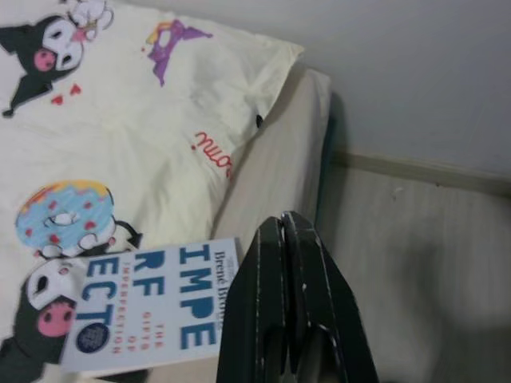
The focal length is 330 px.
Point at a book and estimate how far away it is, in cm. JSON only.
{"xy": [152, 306], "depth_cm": 39.8}
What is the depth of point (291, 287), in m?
0.08
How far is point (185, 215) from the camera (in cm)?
46.3
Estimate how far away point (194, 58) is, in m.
0.53
